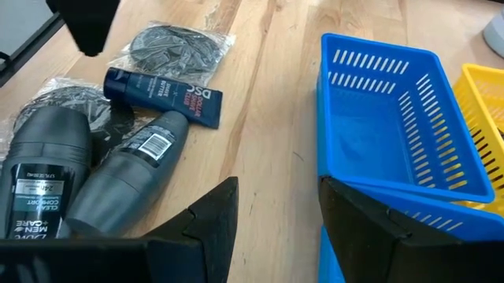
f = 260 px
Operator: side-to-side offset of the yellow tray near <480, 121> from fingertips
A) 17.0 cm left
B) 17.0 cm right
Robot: B)
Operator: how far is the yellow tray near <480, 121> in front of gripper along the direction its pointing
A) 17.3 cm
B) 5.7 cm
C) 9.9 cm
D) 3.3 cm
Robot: C)
